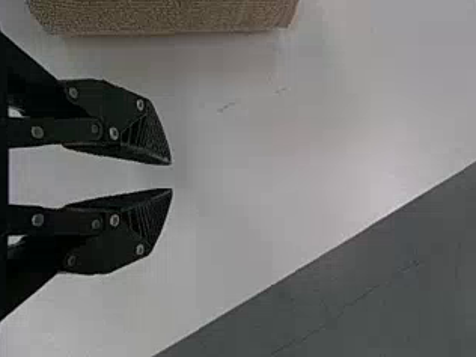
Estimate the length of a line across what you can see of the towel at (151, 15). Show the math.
True span ≈ 16.9 cm
Edges: (35, 15), (292, 15)
Apparent span = 292 - 35 = 257 px
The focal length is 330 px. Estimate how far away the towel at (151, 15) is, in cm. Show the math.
Distance from the camera = focal length × true span / apparent span = 330 × 16.9 / 257 = 21.7 cm
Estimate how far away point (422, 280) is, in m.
1.275
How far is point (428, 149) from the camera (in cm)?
31.4
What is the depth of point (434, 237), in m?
1.315
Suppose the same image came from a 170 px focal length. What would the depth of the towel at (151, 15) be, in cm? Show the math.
Distance from the camera = focal length × true span / apparent span = 170 × 16.9 / 257 = 11.2 cm
